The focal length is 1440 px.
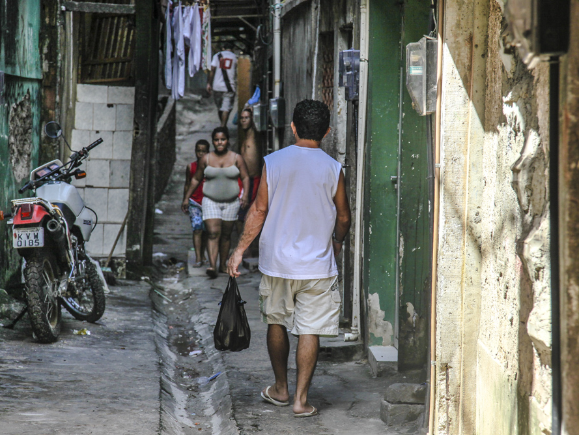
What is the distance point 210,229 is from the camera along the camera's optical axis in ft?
60.1

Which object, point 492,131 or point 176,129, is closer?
point 492,131

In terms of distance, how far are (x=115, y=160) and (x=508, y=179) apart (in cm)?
1345

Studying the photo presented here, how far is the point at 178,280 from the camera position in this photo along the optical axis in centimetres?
1900

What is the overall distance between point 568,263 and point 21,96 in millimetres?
11888

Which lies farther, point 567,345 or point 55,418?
point 55,418

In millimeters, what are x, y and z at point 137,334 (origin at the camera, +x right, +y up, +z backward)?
(-1338, -1029, -12651)

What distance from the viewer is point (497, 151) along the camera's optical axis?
6.08m

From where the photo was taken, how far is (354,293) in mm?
11241

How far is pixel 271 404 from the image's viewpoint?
8.90 metres

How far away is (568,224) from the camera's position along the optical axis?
164 inches

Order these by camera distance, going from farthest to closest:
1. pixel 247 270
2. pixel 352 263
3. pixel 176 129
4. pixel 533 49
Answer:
1. pixel 176 129
2. pixel 247 270
3. pixel 352 263
4. pixel 533 49

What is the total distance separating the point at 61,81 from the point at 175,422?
9619 mm

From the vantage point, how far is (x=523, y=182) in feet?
16.6

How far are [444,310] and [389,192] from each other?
3.95 metres

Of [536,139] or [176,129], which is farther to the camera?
[176,129]

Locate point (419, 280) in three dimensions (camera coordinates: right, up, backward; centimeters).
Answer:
(85, -41, -940)

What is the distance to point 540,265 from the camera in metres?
4.72

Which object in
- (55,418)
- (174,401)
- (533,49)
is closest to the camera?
(533,49)

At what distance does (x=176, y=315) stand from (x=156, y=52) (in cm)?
508

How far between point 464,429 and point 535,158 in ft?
6.94

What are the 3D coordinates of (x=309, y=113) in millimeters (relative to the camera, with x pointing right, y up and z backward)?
(116, 618, -8539)

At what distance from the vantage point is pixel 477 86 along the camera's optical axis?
258 inches
